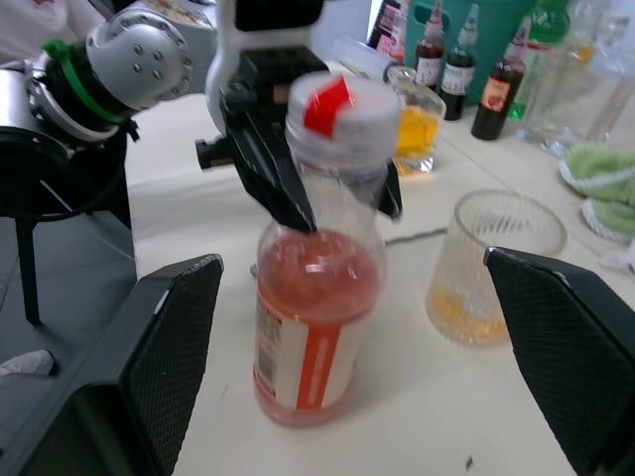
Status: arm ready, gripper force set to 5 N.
(1) Estimate the distance from the camera to the little yellow liquid at (466, 302).
Solution: 259 mm
(2) Please compute the straight-line distance between the spot at (172, 17) and the little yellow liquid at (466, 302).
Solution: 254 mm
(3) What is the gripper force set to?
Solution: The gripper force is set to 5 N.
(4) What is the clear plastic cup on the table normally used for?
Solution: Holding drinks
(5) From the camera, how far is the spot at (201, 317)?
Solution: 85 mm
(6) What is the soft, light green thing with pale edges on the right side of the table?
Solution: It is a folded green cloth.
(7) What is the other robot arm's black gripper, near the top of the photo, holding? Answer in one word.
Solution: Bottle
(8) How far does the spot at (362, 411) sit from the spot at (213, 260)?
Solution: 190 mm
